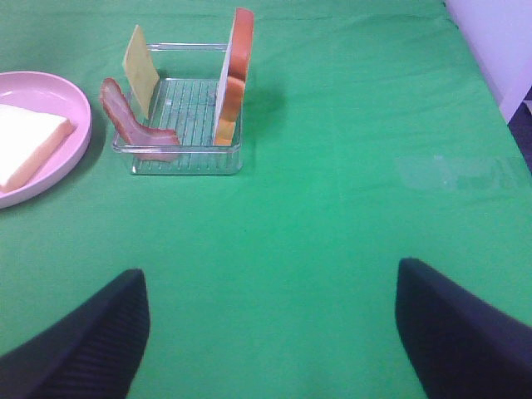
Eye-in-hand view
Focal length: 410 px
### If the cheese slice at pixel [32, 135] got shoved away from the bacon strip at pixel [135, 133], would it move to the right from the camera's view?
No.

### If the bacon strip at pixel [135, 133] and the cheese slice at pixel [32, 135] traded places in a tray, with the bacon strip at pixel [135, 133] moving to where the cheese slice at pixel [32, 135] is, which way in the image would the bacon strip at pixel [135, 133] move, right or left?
Left.

